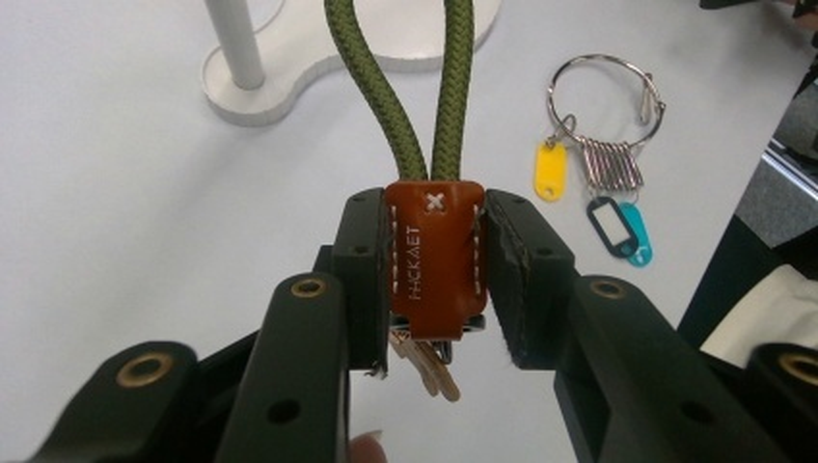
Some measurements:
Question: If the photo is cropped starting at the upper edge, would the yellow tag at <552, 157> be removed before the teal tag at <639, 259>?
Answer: Yes.

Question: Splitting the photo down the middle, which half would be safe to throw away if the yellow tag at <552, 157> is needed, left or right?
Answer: Left.

